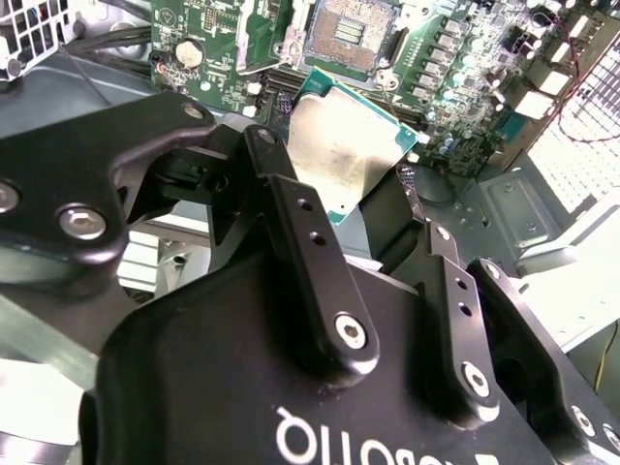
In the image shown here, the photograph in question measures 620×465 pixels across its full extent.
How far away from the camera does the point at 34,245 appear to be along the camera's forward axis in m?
0.056

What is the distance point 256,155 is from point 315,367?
0.208 ft

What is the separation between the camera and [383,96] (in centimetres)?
31.6

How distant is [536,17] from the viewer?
0.271 m

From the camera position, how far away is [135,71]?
0.324 metres

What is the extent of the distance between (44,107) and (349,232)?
0.232 m

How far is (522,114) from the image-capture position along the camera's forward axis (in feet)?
1.026

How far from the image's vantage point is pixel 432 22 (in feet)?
0.913

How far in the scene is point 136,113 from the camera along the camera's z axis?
0.307 feet

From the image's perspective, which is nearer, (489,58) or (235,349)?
(235,349)

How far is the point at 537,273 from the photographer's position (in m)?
0.242

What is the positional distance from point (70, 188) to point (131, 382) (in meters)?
0.036

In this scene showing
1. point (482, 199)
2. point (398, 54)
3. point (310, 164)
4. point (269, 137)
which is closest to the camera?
point (269, 137)

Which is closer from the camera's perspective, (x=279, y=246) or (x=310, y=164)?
(x=279, y=246)

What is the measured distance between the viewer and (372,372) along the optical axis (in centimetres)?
7.1

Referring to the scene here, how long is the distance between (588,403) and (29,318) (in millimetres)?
125

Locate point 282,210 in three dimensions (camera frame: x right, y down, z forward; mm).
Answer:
(-6, -5, 86)

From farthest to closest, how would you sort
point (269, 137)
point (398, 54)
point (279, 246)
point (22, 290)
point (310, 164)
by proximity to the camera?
1. point (398, 54)
2. point (310, 164)
3. point (269, 137)
4. point (279, 246)
5. point (22, 290)

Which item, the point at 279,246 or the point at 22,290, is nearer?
the point at 22,290

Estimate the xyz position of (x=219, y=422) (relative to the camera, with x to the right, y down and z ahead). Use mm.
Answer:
(-12, 26, 52)

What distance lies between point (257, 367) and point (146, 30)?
0.321m

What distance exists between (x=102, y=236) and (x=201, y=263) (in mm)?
378

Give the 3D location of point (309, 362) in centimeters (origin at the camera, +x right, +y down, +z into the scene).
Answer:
(0.0, 2.2, 6.5)
